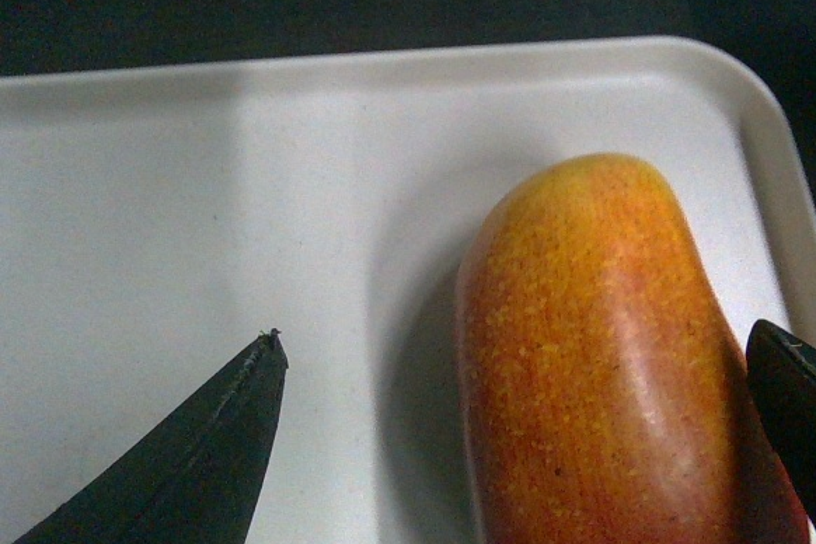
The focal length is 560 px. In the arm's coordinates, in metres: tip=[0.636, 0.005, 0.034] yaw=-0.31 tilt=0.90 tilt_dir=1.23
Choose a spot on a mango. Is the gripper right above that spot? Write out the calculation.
Mango: pixel (602, 356)
Where the gripper would land: (513, 353)
Error right in the image ≈ 0.014 m
Error up in the image ≈ -0.003 m
Image right, in the arm's axes = (cos(yaw), sin(yaw)) = (cos(-0.31), sin(-0.31)) = (0.952, -0.305)
Image up, in the arm's axes = (-sin(yaw), cos(yaw)) = (0.305, 0.952)
Move = error right × image right + error up × image up = 0.014 × (0.952, -0.305) + (-0.003) × (0.305, 0.952) = (0.012, -0.007) m
Target = tip + move = (0.636, 0.005) + (0.012, -0.007) = (0.648, -0.002) m
Length of the move = √(0.012² + (-0.007)²) = 0.014 m
Lined up (within 0.02 m)? 0.014 < 0.02, so yes
